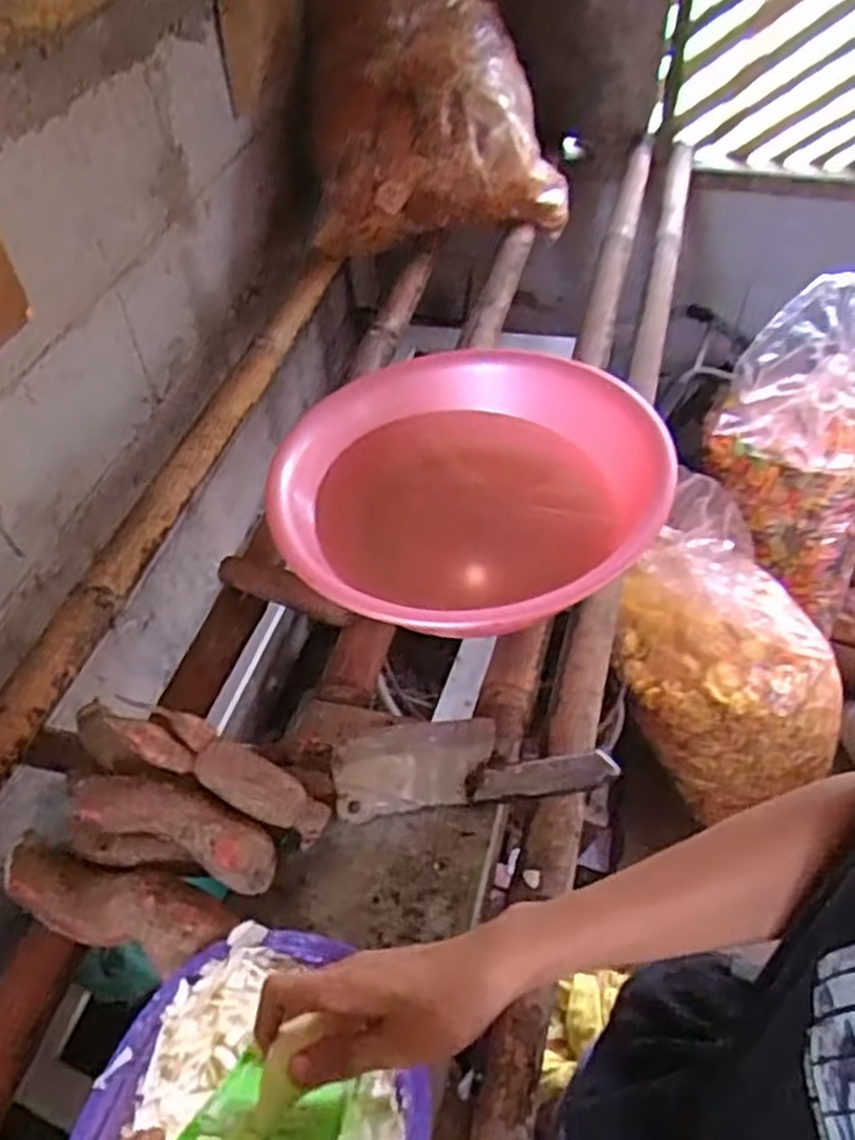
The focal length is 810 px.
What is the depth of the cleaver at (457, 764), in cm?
71.6
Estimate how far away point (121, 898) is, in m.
0.607
